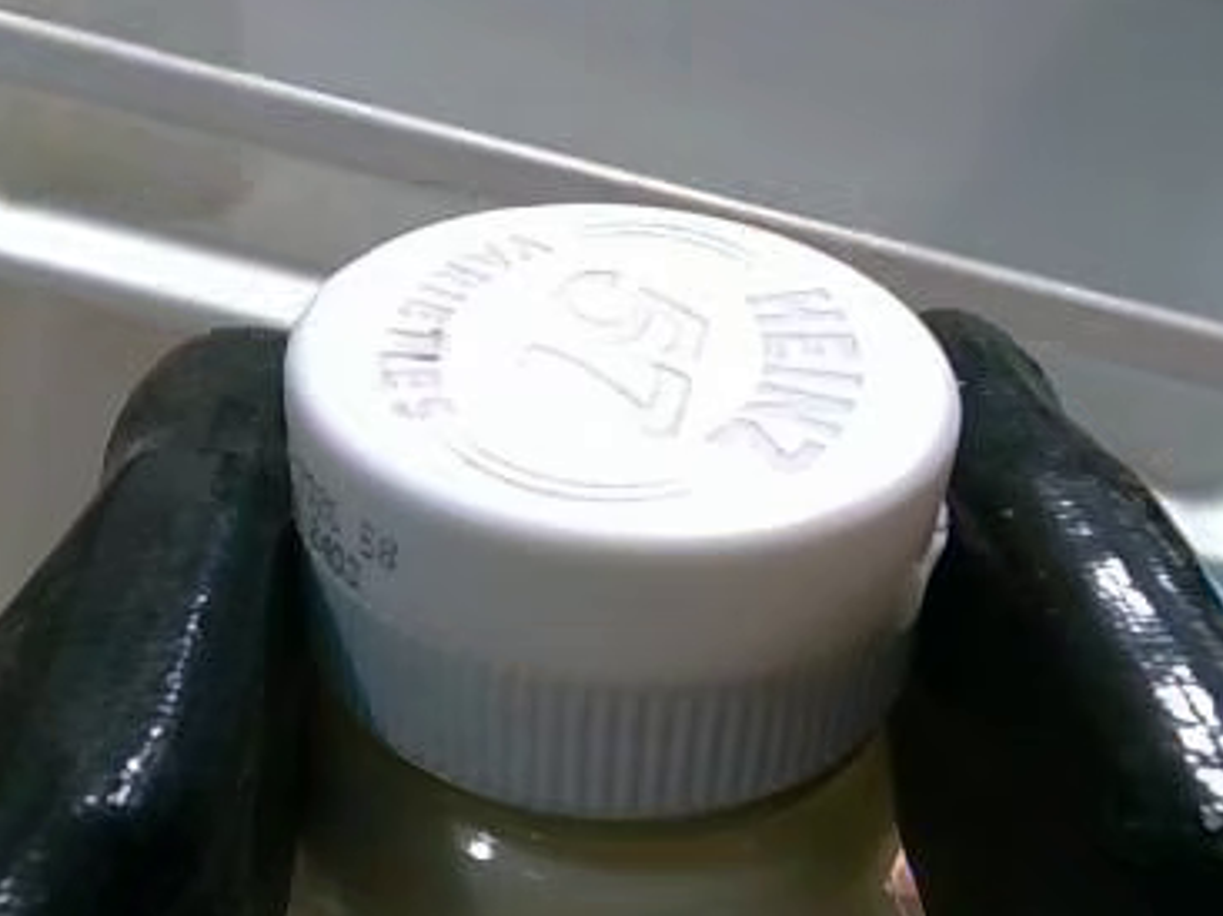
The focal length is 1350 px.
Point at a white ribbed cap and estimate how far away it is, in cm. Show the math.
Location: (623, 456)
Endpoints: (299, 511), (937, 511)
Size in pixels = 937 - 299 = 638 px
Actual size ≈ 3.3 cm
Distance = focal length * actual size / size in pixels = 1350 * 3.3 / 638 = 7.0 cm
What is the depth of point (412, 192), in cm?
26.9
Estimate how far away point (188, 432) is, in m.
0.075
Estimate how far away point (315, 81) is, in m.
0.317
